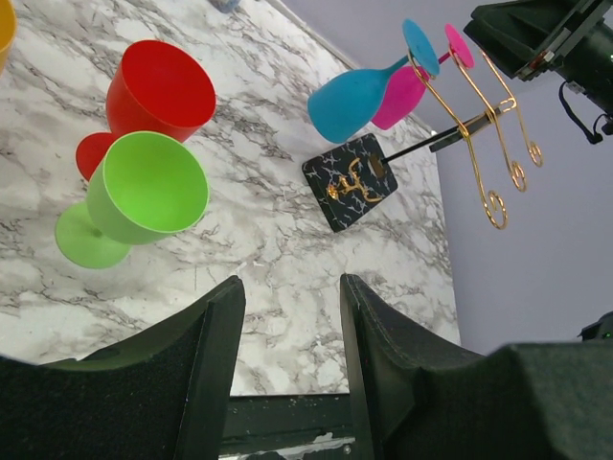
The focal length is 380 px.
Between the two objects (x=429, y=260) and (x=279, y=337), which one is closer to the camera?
(x=279, y=337)

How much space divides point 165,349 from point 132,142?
10.20 inches

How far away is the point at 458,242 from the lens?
1.015 meters

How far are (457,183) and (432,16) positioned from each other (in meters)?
0.445

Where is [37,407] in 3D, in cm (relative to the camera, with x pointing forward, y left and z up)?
(4.0, 2.9, -1.8)

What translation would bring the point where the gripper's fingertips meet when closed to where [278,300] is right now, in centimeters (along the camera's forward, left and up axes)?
(40.3, 4.0, -7.7)

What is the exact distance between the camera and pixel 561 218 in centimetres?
84.6

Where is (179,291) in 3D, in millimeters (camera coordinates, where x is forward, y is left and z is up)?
(451, 157, -68)

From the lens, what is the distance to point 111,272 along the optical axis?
0.403 metres

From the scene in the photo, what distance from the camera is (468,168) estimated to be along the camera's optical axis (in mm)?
1050

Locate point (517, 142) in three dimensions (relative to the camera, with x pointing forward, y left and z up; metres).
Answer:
(0.966, -0.539, 0.240)

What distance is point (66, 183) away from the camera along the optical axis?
0.394 meters

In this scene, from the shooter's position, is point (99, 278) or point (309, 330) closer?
point (99, 278)

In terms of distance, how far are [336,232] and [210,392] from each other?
23.43 inches

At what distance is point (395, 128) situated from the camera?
38.09 inches

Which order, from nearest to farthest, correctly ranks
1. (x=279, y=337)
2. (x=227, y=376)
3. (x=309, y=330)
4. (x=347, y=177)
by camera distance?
(x=227, y=376), (x=279, y=337), (x=309, y=330), (x=347, y=177)

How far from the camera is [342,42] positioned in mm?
867

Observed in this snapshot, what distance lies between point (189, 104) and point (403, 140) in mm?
732

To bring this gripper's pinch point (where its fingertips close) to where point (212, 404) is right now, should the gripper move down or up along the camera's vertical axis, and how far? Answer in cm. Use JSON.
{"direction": "down", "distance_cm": 2.5}

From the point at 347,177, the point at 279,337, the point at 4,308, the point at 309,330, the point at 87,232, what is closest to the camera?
the point at 4,308

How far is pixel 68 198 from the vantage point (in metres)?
0.391

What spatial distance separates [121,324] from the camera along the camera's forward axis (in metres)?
0.396

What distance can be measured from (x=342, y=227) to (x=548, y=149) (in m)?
0.604

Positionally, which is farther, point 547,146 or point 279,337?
point 547,146

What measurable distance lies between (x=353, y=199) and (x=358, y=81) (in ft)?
0.862

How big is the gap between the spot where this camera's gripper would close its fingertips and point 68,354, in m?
0.321

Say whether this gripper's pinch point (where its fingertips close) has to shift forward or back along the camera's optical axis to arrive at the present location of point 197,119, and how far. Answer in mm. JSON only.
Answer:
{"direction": "forward", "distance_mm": 197}
